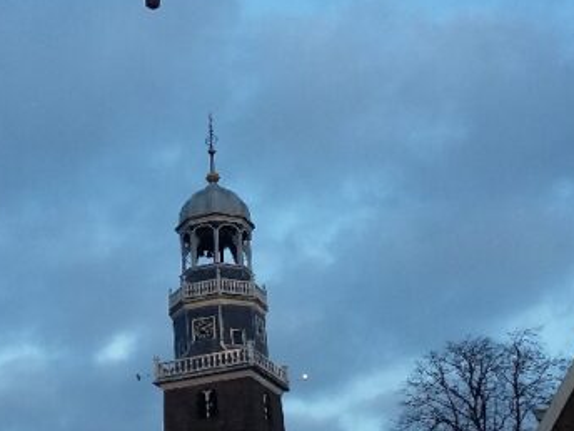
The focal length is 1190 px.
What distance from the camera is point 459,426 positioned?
46.5 m

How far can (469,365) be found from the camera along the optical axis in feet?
155

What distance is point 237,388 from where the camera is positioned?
59901mm

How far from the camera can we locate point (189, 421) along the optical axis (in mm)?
60322

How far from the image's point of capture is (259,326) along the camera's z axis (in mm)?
63114

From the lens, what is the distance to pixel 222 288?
61.4 metres

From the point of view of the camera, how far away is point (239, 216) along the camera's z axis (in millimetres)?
64038

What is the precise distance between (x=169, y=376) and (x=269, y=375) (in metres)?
5.25

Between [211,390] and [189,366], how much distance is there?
5.87 feet

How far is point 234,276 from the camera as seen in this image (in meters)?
63.0

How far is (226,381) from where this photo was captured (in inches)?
2374

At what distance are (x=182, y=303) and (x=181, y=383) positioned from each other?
4234mm

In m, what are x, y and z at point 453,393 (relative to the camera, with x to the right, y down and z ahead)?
(6.55, 7.04, 47.13)

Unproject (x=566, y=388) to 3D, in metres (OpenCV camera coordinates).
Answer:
(7.11, 4.41, 30.53)

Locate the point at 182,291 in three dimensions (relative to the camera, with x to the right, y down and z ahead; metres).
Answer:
(-5.53, 4.02, 62.51)
